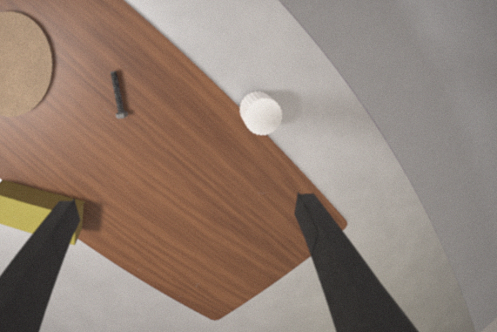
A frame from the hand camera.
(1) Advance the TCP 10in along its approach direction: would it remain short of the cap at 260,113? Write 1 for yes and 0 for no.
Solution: 0
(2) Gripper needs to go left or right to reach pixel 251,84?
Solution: Right for pixel 251,84.
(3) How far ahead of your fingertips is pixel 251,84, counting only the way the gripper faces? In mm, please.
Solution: Something like 150mm.
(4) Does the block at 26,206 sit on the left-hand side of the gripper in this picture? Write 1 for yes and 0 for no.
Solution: 1
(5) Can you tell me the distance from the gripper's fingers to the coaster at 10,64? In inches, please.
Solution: I estimate 8.6in.
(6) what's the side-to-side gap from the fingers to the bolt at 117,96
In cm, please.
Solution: 6.0cm to the left, roughly.
